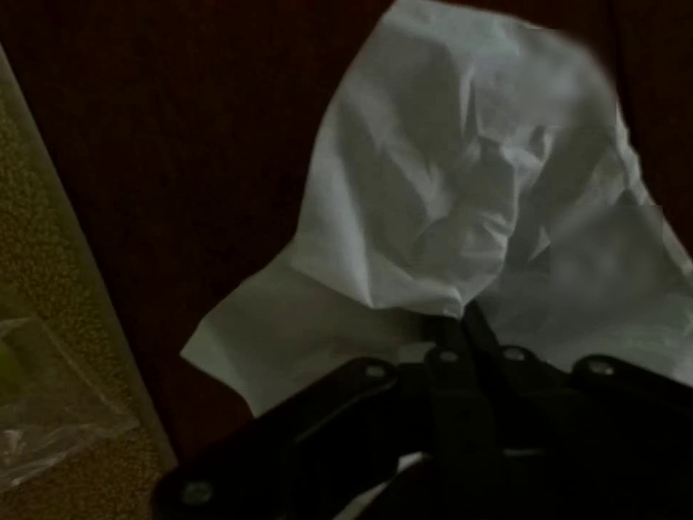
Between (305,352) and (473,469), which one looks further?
(305,352)

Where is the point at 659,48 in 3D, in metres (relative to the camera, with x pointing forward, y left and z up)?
(0.157, -0.094, 0.063)

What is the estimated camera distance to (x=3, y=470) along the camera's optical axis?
0.556 feet

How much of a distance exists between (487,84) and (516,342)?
0.076 meters

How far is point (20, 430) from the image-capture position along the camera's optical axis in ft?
0.555

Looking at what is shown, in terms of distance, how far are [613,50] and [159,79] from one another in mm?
137

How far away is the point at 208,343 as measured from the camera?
0.535ft

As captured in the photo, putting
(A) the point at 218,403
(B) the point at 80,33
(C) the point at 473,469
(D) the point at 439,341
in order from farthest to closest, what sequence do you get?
(A) the point at 218,403
(B) the point at 80,33
(D) the point at 439,341
(C) the point at 473,469

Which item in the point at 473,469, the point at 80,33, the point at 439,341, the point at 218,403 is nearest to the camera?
the point at 473,469

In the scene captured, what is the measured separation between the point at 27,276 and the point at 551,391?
0.510ft

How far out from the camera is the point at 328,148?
14.1 cm

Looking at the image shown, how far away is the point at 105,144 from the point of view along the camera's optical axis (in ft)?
0.544

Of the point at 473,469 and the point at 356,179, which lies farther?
the point at 356,179

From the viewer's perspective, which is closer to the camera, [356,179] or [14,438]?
[356,179]

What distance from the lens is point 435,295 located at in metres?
0.144

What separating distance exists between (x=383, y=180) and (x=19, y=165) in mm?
111

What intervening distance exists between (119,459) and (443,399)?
5.02 inches

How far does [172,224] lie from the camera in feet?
0.559

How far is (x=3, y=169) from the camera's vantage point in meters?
0.162

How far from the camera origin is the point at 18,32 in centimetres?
16.0

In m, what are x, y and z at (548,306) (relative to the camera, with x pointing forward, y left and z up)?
(0.158, -0.061, -0.014)

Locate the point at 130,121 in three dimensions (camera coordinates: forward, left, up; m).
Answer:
(0.165, 0.066, 0.043)

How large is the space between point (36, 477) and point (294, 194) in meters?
0.125
